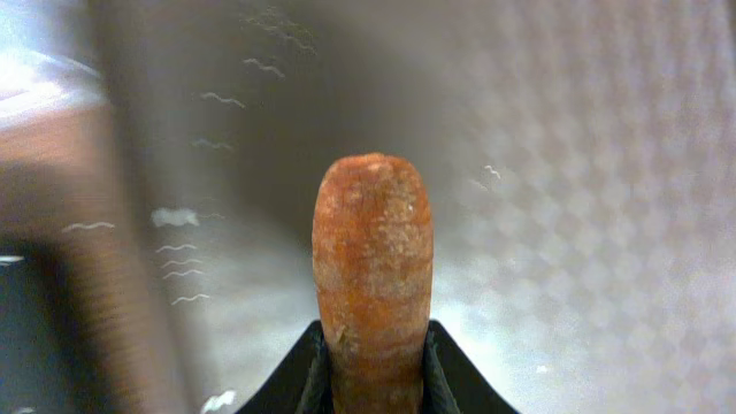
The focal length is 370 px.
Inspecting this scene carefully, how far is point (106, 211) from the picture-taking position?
0.505 ft

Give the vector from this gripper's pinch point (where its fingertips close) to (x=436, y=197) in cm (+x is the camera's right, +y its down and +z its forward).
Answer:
(3.0, -3.8, 7.2)

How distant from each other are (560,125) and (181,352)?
7.72 inches

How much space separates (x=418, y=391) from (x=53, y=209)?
0.162m

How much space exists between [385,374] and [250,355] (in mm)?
104

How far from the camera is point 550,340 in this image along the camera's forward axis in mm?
174

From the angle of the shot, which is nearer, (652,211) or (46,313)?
(46,313)

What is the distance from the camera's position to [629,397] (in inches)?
7.03

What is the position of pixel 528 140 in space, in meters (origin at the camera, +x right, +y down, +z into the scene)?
(0.072, -0.031, 0.170)

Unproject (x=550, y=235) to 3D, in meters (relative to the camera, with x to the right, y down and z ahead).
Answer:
(0.083, 0.013, 0.173)

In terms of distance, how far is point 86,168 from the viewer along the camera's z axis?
15.3cm

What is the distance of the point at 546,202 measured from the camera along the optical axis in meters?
0.172

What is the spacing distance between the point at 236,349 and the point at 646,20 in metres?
0.241

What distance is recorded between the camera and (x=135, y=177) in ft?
0.505

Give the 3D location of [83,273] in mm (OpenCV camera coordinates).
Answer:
(-119, 27, 153)

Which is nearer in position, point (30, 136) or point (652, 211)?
point (30, 136)

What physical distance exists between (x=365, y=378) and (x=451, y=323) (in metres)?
0.101

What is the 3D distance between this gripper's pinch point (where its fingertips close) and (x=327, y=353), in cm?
1.6

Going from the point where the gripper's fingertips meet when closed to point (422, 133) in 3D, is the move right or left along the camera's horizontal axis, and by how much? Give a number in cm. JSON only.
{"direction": "right", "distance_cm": 2.4}

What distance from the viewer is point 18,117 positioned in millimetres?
149

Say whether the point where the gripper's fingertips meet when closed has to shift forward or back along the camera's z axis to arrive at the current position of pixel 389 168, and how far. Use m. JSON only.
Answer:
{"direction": "back", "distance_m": 0.019}

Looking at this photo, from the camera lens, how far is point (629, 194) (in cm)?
17.6

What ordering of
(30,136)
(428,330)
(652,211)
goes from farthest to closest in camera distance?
(652,211) → (30,136) → (428,330)

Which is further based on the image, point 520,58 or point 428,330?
point 520,58

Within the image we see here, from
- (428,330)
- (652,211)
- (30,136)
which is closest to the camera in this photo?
(428,330)

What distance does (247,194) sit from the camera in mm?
159

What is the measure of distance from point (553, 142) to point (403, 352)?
136mm
